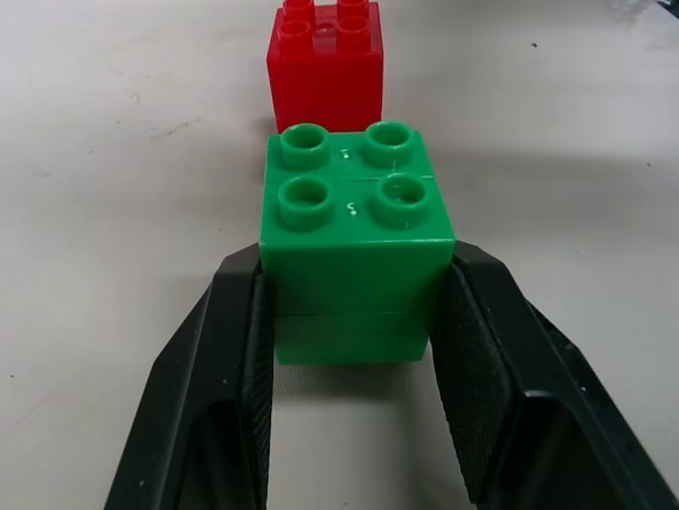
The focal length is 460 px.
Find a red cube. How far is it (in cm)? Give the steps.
Location: (325, 61)
Edge pixels: (267, 62), (382, 62)
Span in pixels = 382 − 267 = 115 px
Real span ≈ 3.2 cm
Distance from the camera = focal length × real span / span in pixels = 460 × 3.2 / 115 = 12.8 cm
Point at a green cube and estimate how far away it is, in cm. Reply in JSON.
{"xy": [353, 241], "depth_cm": 7.8}
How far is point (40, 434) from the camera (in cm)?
10.0
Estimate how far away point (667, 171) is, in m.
0.140
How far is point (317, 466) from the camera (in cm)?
9.0
